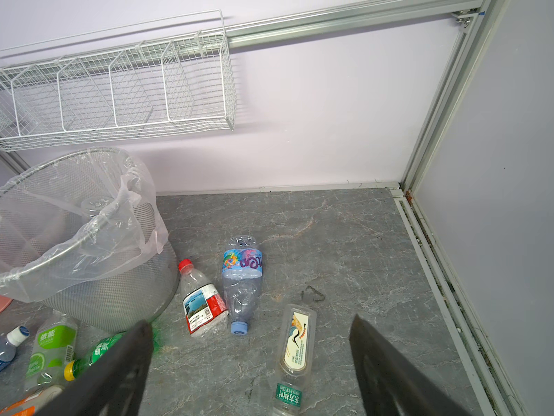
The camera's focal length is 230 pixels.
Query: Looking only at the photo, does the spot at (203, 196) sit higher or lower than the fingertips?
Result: higher
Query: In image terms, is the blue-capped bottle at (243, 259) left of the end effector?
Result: yes
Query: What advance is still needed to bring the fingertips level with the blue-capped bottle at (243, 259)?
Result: 34.7 cm
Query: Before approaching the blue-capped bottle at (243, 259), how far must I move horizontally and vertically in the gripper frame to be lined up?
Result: left: 1.4 cm, down: 24.7 cm
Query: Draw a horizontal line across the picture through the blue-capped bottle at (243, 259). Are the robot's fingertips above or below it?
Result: below
